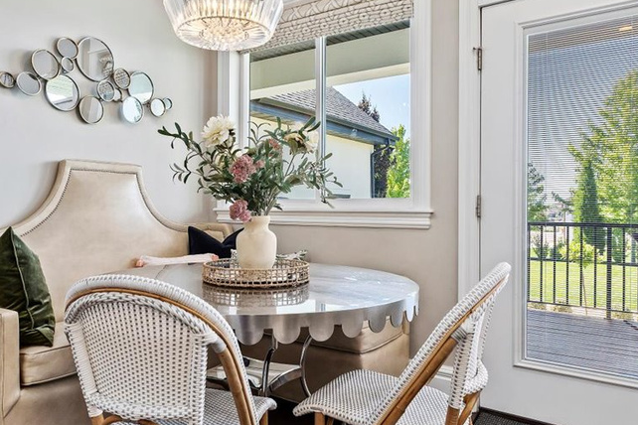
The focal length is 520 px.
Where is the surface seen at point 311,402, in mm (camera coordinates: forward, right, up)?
(1566, -27, -572)

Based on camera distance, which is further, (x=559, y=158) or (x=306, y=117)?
(x=306, y=117)

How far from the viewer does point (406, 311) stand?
5.39 ft

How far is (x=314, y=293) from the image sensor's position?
1682mm

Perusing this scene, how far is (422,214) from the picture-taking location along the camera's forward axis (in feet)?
9.29

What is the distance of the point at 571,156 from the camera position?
250 cm

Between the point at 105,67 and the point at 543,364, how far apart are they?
2.76 meters

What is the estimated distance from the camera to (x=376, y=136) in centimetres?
309

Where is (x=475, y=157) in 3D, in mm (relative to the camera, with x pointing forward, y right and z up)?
(2696, 771, 277)

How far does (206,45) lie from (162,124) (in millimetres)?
1108

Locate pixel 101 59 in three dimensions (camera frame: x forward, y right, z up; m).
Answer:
(2.84, -1.25, 0.88)

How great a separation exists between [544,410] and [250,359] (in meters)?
1.39

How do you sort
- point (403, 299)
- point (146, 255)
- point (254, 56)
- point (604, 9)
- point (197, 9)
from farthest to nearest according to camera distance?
point (254, 56), point (146, 255), point (604, 9), point (197, 9), point (403, 299)

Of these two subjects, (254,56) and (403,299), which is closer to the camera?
(403,299)

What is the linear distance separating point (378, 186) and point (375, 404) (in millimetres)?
1694

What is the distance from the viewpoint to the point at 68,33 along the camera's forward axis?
8.78 ft

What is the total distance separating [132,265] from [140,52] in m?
1.35

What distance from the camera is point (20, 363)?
175cm

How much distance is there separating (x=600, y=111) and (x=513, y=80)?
15.9 inches

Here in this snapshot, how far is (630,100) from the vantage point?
7.84 feet

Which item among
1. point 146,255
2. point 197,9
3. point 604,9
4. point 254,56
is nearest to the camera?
point 197,9

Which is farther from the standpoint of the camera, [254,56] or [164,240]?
[254,56]

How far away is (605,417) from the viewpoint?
242cm
